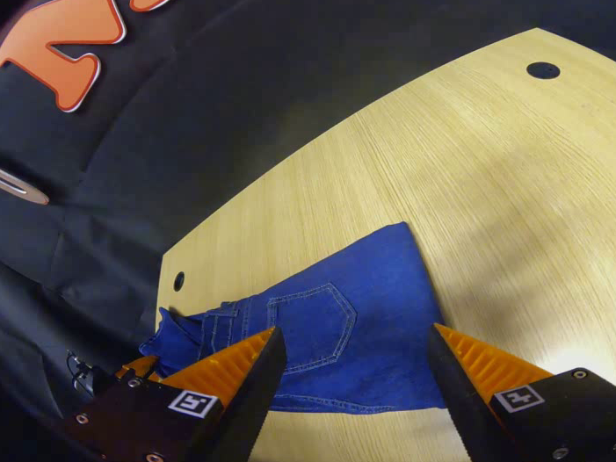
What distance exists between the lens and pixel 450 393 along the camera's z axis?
8.2 centimetres

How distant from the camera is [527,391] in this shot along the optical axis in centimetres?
4.7

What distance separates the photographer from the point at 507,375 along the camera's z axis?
0.07 meters

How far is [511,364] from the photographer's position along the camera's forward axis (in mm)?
73

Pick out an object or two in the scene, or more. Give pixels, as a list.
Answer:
- wooden table (531, 198)
- blue jeans (346, 313)
